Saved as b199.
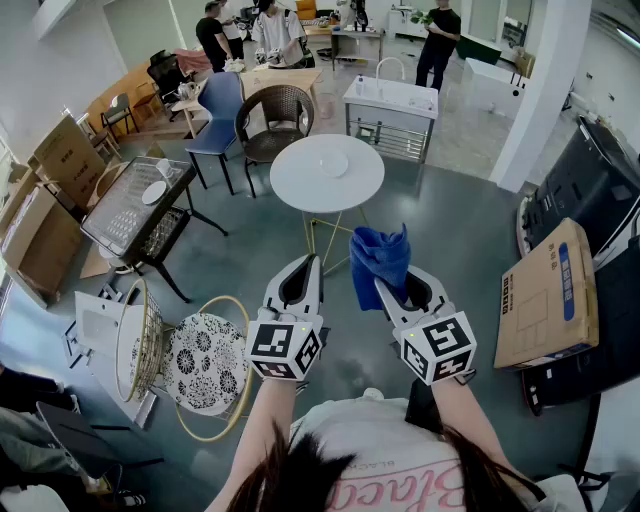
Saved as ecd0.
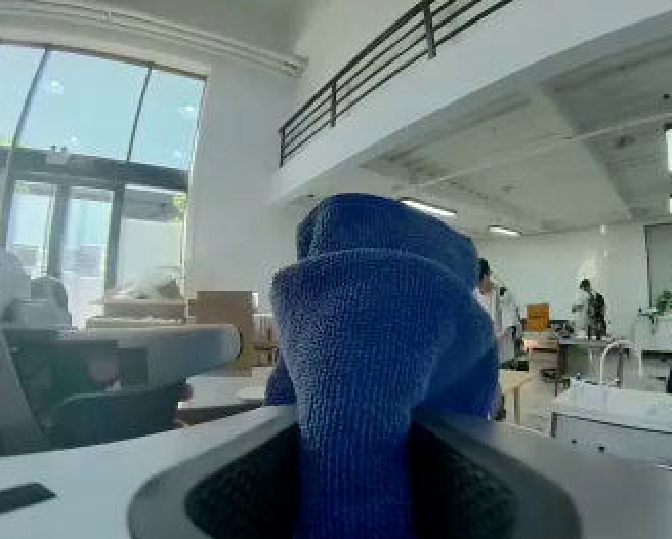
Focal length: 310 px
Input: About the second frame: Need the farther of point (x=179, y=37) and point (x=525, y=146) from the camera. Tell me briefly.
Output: I'd go with point (x=179, y=37).
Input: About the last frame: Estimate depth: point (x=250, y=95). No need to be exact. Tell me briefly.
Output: Looks like 4.4 meters.
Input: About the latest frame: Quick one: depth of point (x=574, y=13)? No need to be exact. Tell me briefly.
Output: Point (x=574, y=13) sits about 1.1 meters away.
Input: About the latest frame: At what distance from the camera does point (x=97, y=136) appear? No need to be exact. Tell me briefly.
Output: Estimated at 3.5 meters.
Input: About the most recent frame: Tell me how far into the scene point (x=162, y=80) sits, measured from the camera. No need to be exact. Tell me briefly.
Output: The camera is 4.0 meters from point (x=162, y=80).
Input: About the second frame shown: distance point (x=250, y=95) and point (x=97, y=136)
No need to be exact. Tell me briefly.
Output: It's about 2.4 meters.
